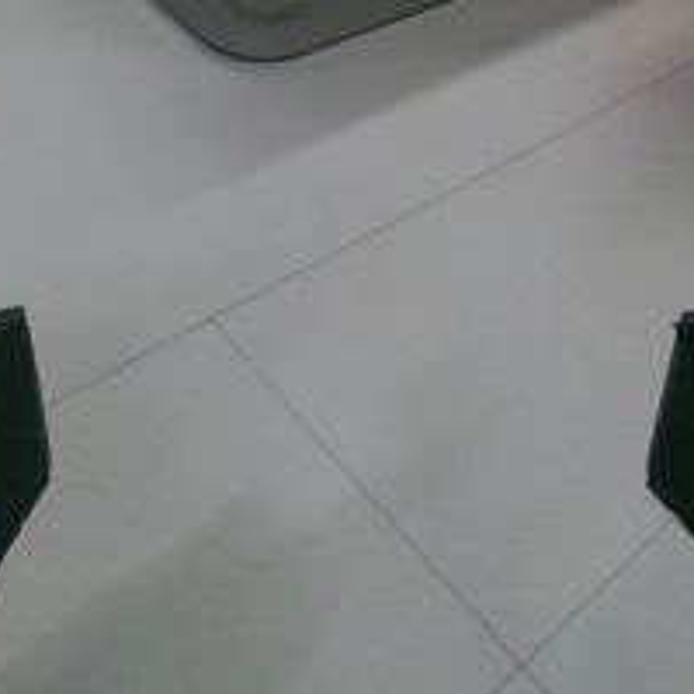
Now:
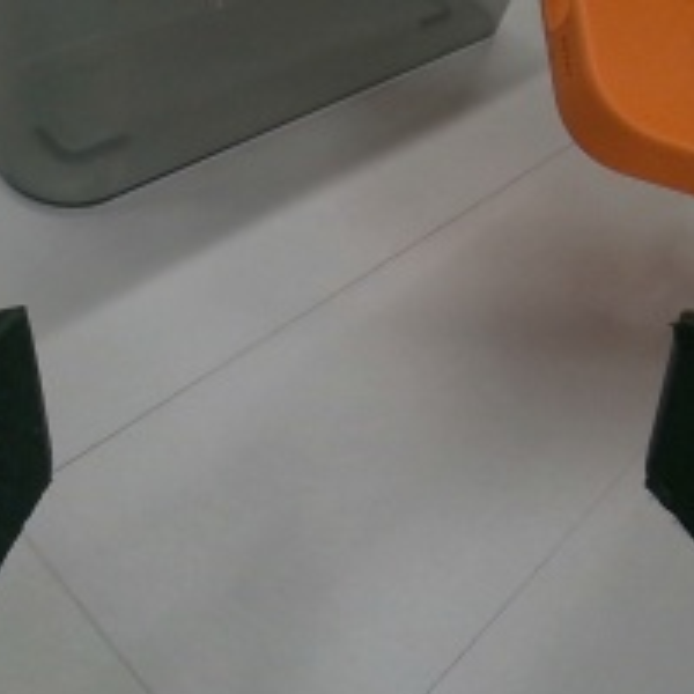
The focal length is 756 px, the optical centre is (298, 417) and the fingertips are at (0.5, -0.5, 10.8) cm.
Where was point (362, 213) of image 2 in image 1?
[558, 77]
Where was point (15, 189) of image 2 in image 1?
[205, 44]
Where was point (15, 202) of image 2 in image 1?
[202, 57]
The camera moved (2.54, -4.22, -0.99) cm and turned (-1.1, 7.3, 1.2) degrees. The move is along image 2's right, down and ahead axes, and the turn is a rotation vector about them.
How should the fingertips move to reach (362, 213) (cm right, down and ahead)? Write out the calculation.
Same point in image 1: (558, 77)
Lens distortion: small
Without the rotation = (558, 77) rotated by (1.1, -7.3, -1.2) degrees = (449, 67)
Parallax in y = 67 - 213 = -146 px
Pixels from centre = 67 - 417 = -350 px
Depth = (focal length * move down - pixels from centre * move ahead) / parallax = (756 * (-4.22) - (-350) * (-0.99)) / (-146) = (-3190.32 - 346.5) / (-146) = -3536.82 / (-146) = 24.2 cm
Right of the camera = (x - centre x) * depth / focal length = (362 - 298) * 24.2 / 756 = 2.0 cm
Down from the camera = (y - centre y) * depth / focal length = (213 - 417) * 24.2 / 756 = -6.5 cm
From the fingertips = (right, down, depth) - fingertips = (2.0, -6.5, 24.2) - (0.5, -0.5, 10.8) = (1.5, -6.0, 13.4) cm
Would the fingertips close on that exact spot? no
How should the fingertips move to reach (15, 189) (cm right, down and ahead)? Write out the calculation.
Same point in image 1: (205, 44)
Lens distortion: small
Without the rotation = (205, 44) rotated by (1.1, -7.3, -1.2) degrees = (95, 19)
Parallax in y = 19 - 189 = -170 px
Pixels from centre = 19 - 417 = -398 px
Depth = (focal length * move down - pixels from centre * move ahead) / parallax = (756 * (-4.22) - (-398) * (-0.99)) / (-170) = (-3190.32 - 394.02) / (-170) = -3584.34 / (-170) = 21.1 cm
Right of the camera = (x - centre x) * depth / focal length = (15 - 298) * 21.1 / 756 = -7.9 cm
Down from the camera = (y - centre y) * depth / focal length = (189 - 417) * 21.1 / 756 = -6.4 cm
From the fingertips = (right, down, depth) - fingertips = (-7.9, -6.4, 21.1) - (0.5, -0.5, 10.8) = (-8.4, -5.9, 10.3) cm
Would the fingertips close on that exact spot? no
